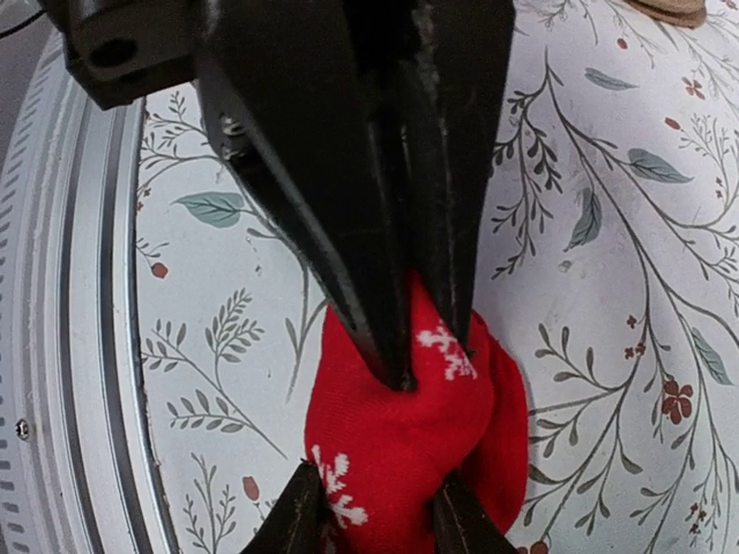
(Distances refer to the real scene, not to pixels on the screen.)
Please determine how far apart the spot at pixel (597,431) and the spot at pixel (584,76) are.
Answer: The spot at pixel (584,76) lies at a distance from the spot at pixel (597,431) of about 14.1 centimetres.
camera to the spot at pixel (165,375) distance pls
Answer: The scene depth at the spot at pixel (165,375) is 12.6 centimetres.
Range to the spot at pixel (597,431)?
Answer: Looking through the camera, the spot at pixel (597,431) is about 10.4 centimetres away.
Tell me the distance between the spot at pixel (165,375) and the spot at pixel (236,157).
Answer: distance from the spot at pixel (165,375) to the spot at pixel (236,157) is roughly 8.6 centimetres
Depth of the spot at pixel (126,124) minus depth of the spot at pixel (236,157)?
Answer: The spot at pixel (126,124) sits deeper in the scene than the spot at pixel (236,157), by 7.6 centimetres.
